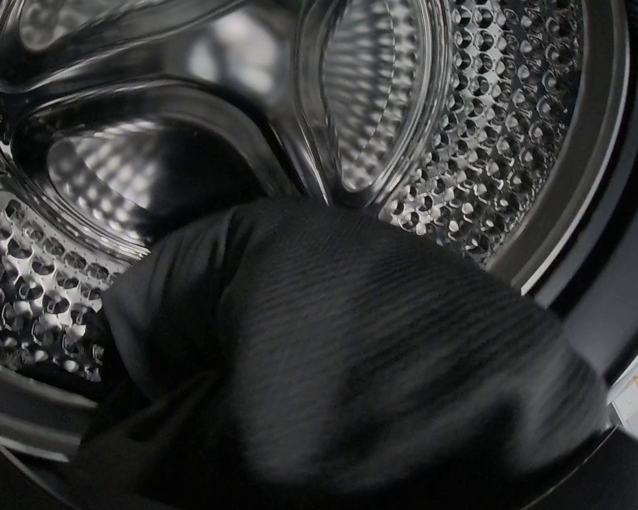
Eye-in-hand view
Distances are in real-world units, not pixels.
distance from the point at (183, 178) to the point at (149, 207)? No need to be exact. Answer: 0.05 m
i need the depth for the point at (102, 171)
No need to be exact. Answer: About 0.16 m.
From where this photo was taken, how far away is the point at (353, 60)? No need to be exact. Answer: 0.19 m or so.
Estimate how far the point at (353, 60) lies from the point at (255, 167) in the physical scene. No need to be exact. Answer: Estimated: 0.15 m.
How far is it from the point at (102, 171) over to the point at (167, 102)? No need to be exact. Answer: I'd say 0.10 m.
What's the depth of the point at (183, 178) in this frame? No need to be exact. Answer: The depth is 0.20 m.
